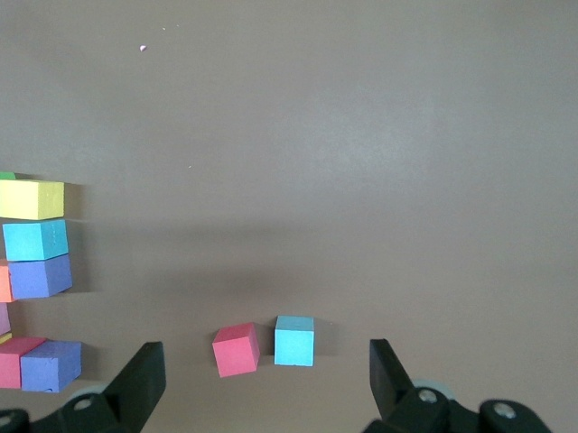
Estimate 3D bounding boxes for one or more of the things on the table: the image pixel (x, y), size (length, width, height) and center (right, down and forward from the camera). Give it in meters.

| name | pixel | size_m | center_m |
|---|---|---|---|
| pink cube | [236, 350] | [0.069, 0.069, 0.057] | [-0.082, 0.215, 0.580] |

